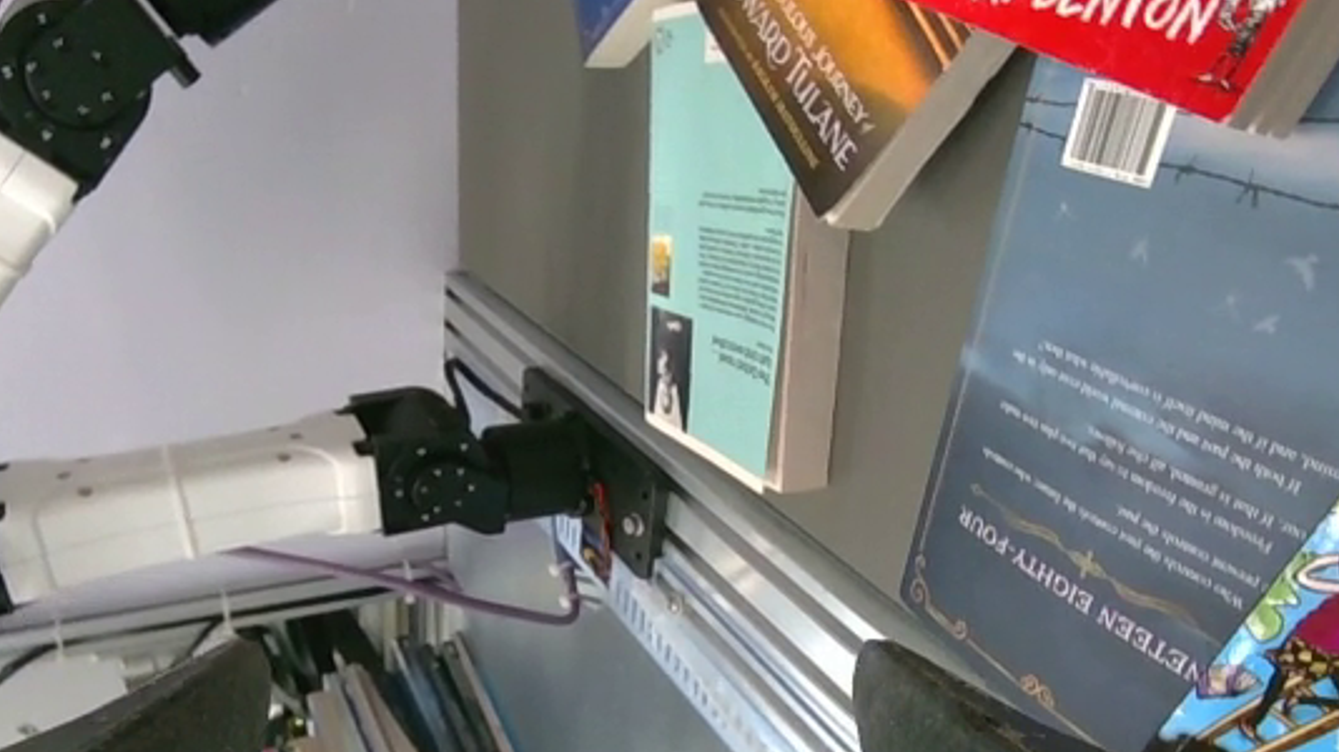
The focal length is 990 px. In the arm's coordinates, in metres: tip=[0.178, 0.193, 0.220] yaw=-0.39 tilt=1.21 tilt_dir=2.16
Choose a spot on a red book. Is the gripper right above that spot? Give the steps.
Red book: pixel (1222, 13)
Spot straight below the gripper: (1318, 507)
Gap right in the picture ≈ -0.027 m
Gap up in the picture ≈ 0.105 m
Picture right, in the arm's axes = (cos(yaw), sin(yaw)) = (cos(-0.39), sin(-0.39)) = (0.925, -0.380)
Picture up, in the arm's axes = (-sin(yaw), cos(yaw)) = (0.380, 0.925)
Move = gap right × picture right + gap up × picture up = -0.027 × (0.925, -0.380) + 0.105 × (0.380, 0.925) = (0.015, 0.107) m
Goal = tip + move = (0.178, 0.193) + (0.015, 0.107) = (0.193, 0.300) m
Length of the move = √(0.015² + 0.107²) = 0.108 m
Lined up (within 0.02 m)? 0.108 ≥ 0.02, so no
